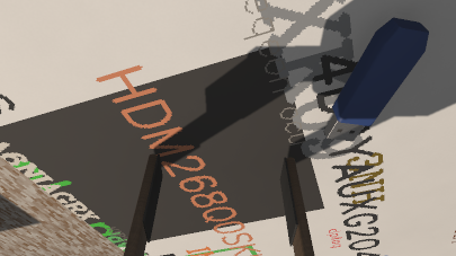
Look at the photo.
**How far must I push the gripper forward so the fingertips line up with the spot at pixel [389, 140]?**
0.7 cm more.

**depth from camera for the USB stick**
Estimated at 10.9 cm.

**right of the claw: the USB stick? Yes or no?**
yes

**The spot at pixel [389, 140] sideways from the fingers: how far?**
That's 7.5 cm right.

